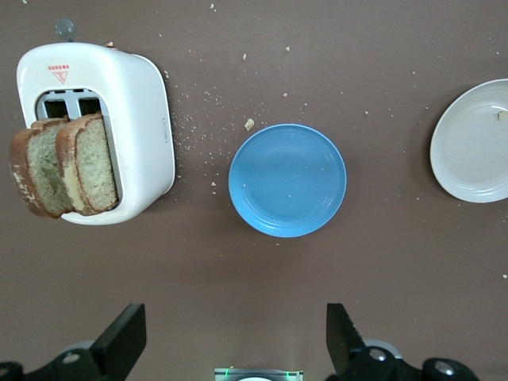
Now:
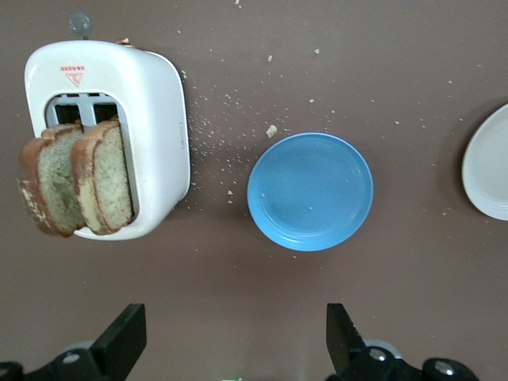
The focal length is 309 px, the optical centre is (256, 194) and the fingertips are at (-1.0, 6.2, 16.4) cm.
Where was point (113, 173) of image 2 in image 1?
[97, 160]
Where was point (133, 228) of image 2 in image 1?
[118, 212]
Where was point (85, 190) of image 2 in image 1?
[68, 171]
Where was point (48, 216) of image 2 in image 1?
[37, 197]
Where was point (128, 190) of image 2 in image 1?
[113, 177]
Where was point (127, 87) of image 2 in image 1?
[108, 83]
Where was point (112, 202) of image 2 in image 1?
[96, 185]
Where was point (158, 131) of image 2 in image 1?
[138, 123]
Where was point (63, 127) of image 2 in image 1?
[51, 119]
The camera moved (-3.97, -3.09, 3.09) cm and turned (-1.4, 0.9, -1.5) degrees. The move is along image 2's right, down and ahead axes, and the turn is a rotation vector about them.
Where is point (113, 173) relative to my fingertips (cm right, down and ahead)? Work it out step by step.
Same point in image 1: (97, 160)
Lens distortion: small
With the camera's turn undone = (97, 160) rotated by (1.4, -0.9, 1.5) degrees = (91, 148)
Disparity in y = 148 − 173 = -25 px
Pixels from centre = 148 − 194 = -46 px
Depth = (focal length × move down − pixels from centre × move ahead) / disparity = (309 × (-3.09) − (-46) × 3.09) / (-25) = (-954.81 − (-142.14)) / (-25) = -812.67 / (-25) = 32.5 cm
Right of the camera ≈ -15.2 cm
Down from the camera ≈ -2.1 cm
Offset = (right, down, depth) − fingertips = (-15.2, -2.1, 32.5) − (-1.0, 6.2, 16.4) = (-14.2, -8.3, 16.1) cm
Between the fingers? no
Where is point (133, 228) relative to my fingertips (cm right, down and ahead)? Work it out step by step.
Same point in image 1: (118, 212)
Lens distortion: small
With the camera's turn undone = (118, 212) rotated by (1.4, -0.9, 1.5) degrees = (112, 201)
Disparity in y = 201 − 228 = -27 px
Pixels from centre = 201 − 194 = 7 px
Depth = (focal length × move down − pixels from centre × move ahead) / disparity = (309 × (-3.09) − 7 × 3.09) / (-27) = (-954.81 − 21.63) / (-27) = -976.44 / (-27) = 36.2 cm
Right of the camera = (x − centre x) × depth / focal length = (133 − 256) × 36.2 / 309 = -14.4 cm
Down from the camera = (y − centre y) × depth / focal length = (228 − 194) × 36.2 / 309 = 4.0 cm
Offset = (right, down, depth) − fingertips = (-14.4, 4.0, 36.2) − (-1.0, 6.2, 16.4) = (-13.4, -2.2, 19.8) cm
Between the fingers? no
